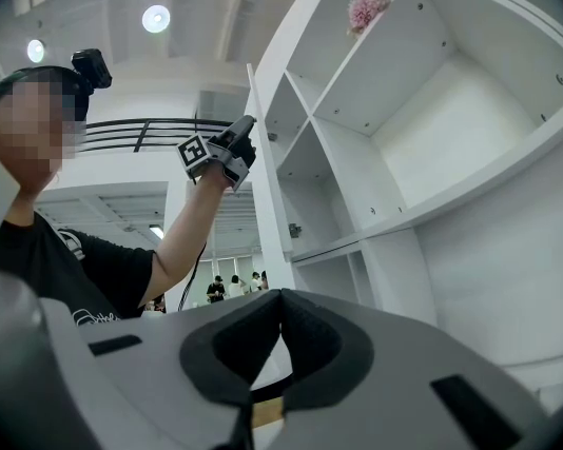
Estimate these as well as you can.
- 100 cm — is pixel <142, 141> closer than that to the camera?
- No
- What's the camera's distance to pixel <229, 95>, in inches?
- 108.9 in
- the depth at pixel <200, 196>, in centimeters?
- 31.0 cm
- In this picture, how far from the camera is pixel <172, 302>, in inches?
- 44.9 in
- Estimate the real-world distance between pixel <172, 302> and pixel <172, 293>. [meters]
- 0.081 m
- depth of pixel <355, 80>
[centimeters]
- 25.1 cm
